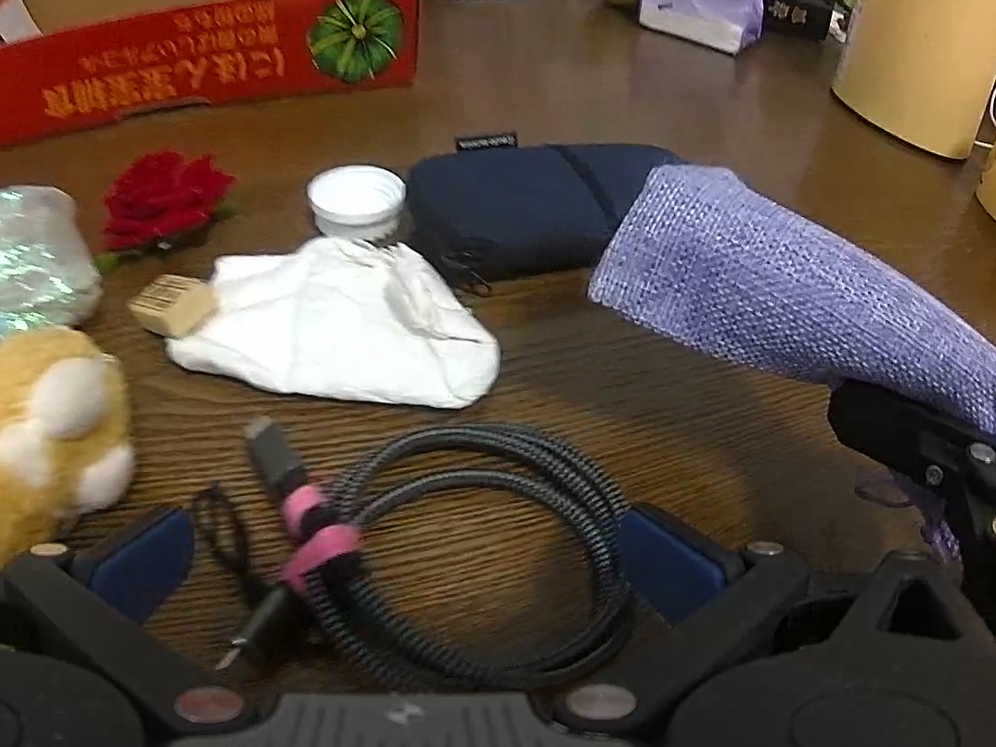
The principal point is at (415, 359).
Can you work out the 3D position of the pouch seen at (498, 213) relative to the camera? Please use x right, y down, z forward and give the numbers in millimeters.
[34, -50, 253]
